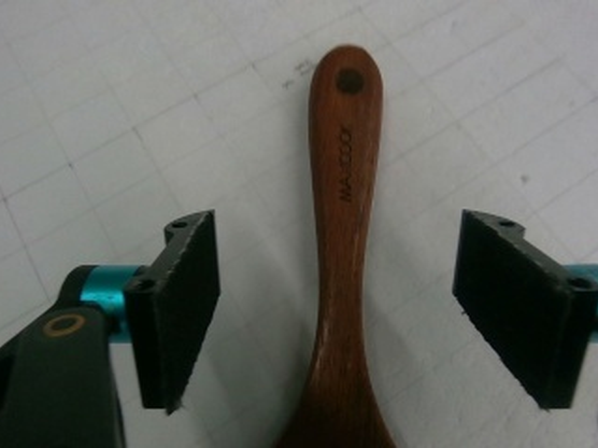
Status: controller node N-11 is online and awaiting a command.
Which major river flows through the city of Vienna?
The Danube flows through Vienna.

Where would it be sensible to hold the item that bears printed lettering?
Around its slender middle section

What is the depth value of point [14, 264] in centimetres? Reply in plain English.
It's about 12.7 centimetres away.

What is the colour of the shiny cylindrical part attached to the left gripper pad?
Teal blue

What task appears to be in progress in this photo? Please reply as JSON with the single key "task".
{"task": "grasping a wooden utensil"}

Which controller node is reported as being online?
The node reported as online is N-11.

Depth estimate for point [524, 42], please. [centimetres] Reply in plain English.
The depth is 15.0 centimetres.

